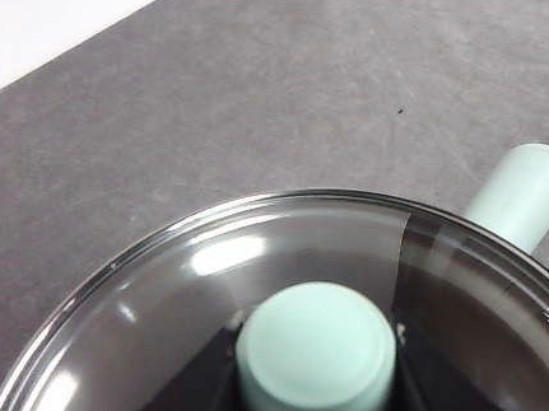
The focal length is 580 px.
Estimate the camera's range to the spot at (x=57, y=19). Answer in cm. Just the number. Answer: 51.2
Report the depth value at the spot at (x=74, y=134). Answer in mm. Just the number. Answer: 446
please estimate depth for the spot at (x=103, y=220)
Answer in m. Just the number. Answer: 0.384
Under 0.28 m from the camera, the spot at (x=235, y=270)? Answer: yes
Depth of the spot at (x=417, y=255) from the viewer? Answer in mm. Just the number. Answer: 181
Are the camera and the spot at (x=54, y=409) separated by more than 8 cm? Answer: yes
